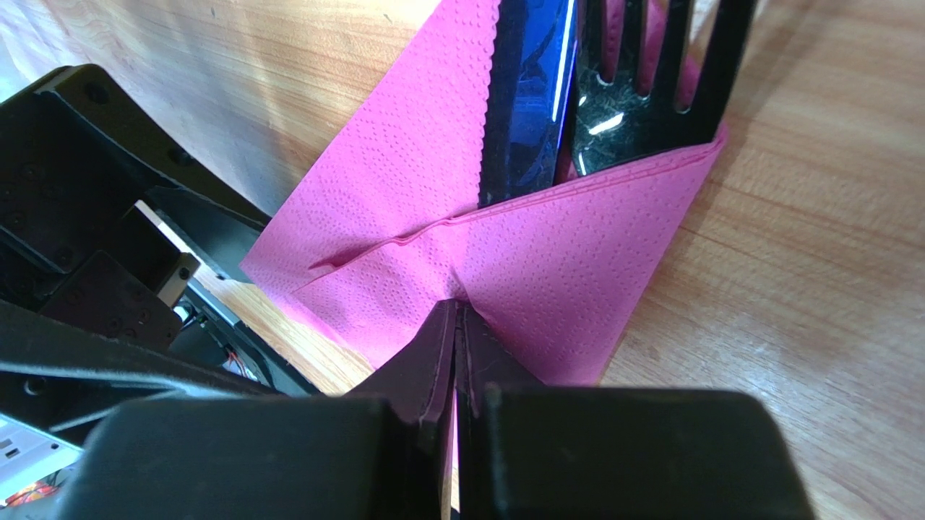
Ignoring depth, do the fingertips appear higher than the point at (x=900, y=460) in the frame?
Yes
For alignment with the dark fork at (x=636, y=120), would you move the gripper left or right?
Right
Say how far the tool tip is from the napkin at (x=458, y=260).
Approx. 3.2 cm
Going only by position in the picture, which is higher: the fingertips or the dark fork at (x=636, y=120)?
The dark fork at (x=636, y=120)
